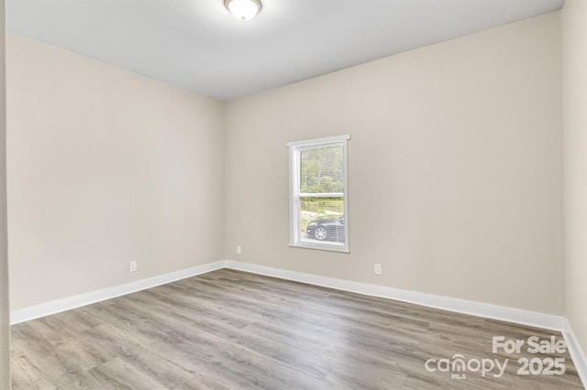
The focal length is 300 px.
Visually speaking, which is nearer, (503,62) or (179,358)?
(179,358)

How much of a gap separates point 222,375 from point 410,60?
349cm

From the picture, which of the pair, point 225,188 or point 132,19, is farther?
point 225,188

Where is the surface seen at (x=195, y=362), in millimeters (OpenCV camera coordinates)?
(-707, 1218, 2141)

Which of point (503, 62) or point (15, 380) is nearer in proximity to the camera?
point (15, 380)

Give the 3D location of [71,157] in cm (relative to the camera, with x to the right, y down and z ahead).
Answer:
(-243, -41, 323)

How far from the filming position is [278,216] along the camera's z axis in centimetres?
437

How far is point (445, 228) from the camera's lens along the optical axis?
121 inches

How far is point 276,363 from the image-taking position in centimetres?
211

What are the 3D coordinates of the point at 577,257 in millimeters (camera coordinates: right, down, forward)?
(2059, 456, 2145)

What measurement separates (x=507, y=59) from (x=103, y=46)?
4039 mm

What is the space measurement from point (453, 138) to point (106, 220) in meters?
3.99

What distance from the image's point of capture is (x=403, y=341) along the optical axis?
2402 millimetres

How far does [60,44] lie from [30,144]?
3.56 feet

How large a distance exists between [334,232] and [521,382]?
2.36 meters

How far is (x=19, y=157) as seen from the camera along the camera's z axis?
2.87 meters

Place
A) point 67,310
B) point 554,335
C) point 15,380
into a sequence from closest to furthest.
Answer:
point 15,380 < point 554,335 < point 67,310

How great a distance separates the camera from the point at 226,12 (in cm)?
256

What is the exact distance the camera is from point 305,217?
4.22 m

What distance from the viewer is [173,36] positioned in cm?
293

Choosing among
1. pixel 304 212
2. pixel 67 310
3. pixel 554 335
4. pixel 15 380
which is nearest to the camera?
pixel 15 380

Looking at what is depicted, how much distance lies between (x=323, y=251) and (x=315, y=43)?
2497 millimetres

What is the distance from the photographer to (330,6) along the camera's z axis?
2508 mm
